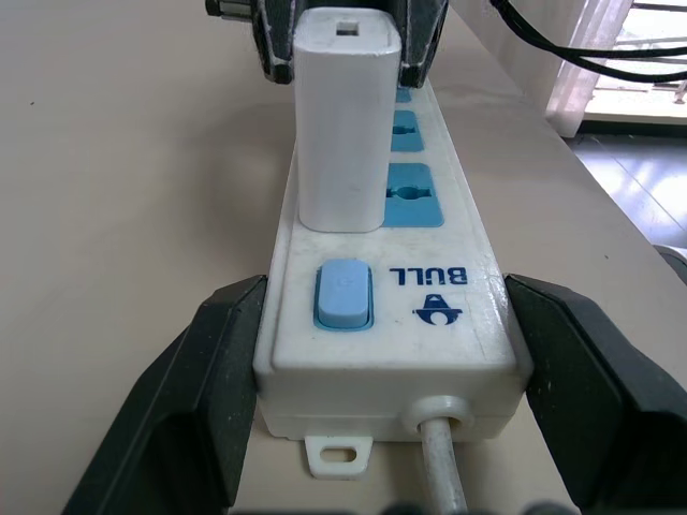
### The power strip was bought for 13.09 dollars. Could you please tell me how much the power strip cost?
The power strip cost 13.09 dollars.

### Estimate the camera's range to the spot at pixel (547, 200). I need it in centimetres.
17.8

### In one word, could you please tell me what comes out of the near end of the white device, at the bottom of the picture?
Cable

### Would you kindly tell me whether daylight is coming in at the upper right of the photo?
Yes, it is.

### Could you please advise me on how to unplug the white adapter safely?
Grip the adapter by its body and pull it straight out of the socket, keeping clear of the metal prongs.

